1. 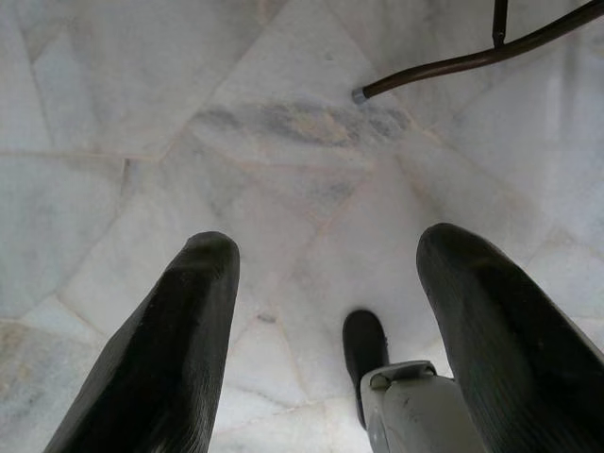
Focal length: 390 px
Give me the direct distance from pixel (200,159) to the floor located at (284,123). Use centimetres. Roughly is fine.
17
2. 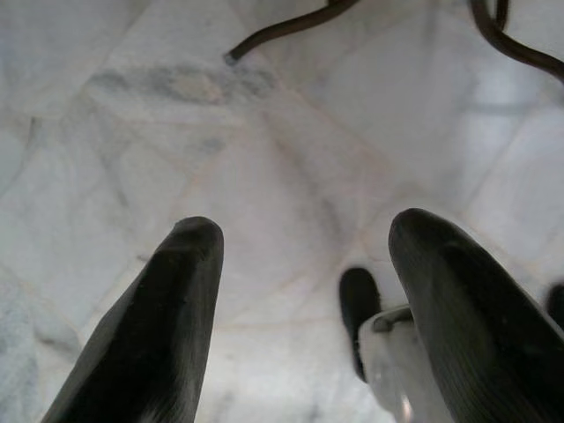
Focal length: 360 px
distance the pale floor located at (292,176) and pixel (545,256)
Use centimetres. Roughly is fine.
46
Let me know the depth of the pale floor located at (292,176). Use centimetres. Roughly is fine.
67
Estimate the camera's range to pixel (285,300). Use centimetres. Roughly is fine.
65
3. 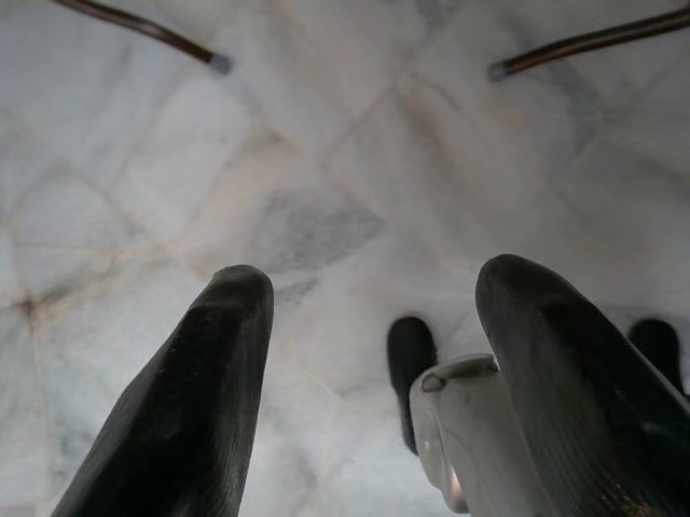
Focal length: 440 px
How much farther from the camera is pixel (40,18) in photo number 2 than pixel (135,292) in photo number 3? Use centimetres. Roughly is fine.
15
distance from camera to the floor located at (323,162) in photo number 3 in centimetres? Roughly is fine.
67
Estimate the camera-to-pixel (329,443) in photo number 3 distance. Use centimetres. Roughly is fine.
65
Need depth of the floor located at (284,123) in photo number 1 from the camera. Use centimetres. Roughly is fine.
69
